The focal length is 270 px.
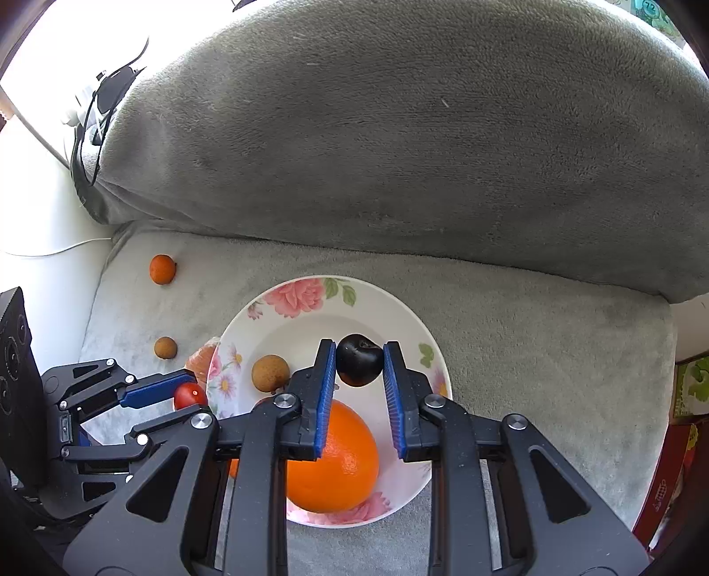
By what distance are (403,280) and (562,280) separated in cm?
13.4

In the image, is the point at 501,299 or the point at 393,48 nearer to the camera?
the point at 393,48

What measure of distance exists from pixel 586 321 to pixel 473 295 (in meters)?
0.101

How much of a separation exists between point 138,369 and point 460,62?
0.410 meters

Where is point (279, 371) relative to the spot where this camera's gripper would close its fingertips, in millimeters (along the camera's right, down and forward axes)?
(-55, 29, 53)

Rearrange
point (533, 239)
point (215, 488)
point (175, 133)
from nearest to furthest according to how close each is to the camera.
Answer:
point (215, 488)
point (175, 133)
point (533, 239)

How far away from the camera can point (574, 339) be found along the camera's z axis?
15.4 cm

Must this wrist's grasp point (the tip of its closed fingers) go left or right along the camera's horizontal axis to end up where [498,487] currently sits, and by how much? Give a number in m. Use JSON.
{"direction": "right", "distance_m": 0.041}

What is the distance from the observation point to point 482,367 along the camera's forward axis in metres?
0.170

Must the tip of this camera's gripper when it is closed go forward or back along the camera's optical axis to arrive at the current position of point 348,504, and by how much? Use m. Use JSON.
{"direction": "back", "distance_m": 0.019}

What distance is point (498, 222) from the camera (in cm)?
14.7

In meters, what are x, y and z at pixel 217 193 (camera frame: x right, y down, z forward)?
(-0.104, -0.064, 0.180)

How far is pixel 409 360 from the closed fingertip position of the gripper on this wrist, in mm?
52

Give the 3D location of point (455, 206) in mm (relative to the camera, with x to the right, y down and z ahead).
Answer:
(58, -42, 148)

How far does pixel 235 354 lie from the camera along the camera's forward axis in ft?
0.647

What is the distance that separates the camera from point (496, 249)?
175 millimetres

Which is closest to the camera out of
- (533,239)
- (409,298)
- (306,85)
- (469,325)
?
(306,85)

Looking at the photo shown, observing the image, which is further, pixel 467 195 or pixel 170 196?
pixel 170 196

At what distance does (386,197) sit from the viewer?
162 mm

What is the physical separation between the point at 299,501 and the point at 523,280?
8.43 inches

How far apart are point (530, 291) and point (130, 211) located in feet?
1.699

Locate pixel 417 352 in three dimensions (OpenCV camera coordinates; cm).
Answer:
(3.8, 4.5, 16.2)

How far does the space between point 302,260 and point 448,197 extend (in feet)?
0.472

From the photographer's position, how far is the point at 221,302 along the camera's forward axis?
0.824 feet

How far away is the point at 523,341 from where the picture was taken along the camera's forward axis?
16.7 cm

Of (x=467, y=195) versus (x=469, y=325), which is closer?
(x=467, y=195)

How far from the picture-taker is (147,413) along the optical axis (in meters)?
0.224
